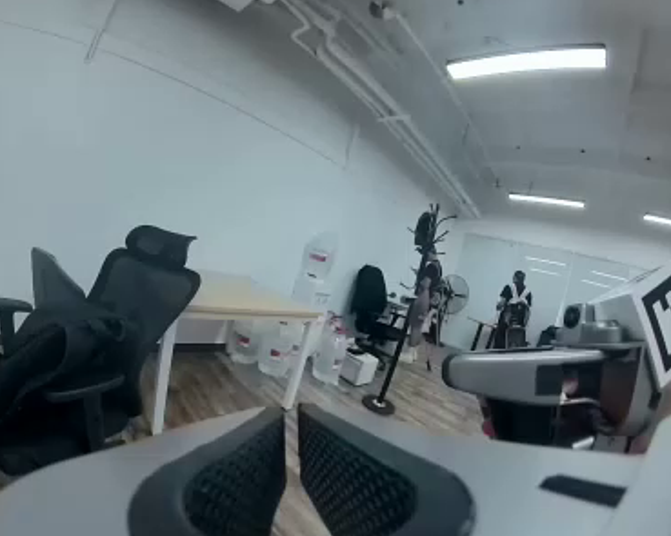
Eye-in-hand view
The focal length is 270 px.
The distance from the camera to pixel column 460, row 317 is 5.19 metres.
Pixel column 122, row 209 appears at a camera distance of 1.53 metres.
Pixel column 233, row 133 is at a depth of 2.04 metres.
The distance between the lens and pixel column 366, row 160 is 3.37 metres.
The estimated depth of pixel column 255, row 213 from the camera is 2.36 metres.
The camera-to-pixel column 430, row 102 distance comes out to 3.37 metres.
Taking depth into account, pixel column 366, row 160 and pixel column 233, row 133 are 1.83 metres apart.
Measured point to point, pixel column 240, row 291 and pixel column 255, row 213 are 0.93 metres apart.
